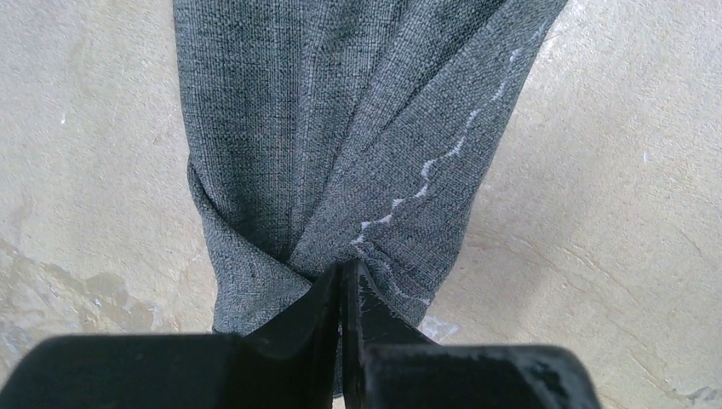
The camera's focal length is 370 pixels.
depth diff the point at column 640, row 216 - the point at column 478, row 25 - 3.7 centimeters.
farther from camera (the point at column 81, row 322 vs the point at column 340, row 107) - The point at column 81, row 322.
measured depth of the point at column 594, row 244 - 15.6 centimeters.
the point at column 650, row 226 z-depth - 15.3 centimeters.
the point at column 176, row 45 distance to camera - 12.3 centimeters.
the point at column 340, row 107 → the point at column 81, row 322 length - 16.2 centimeters.
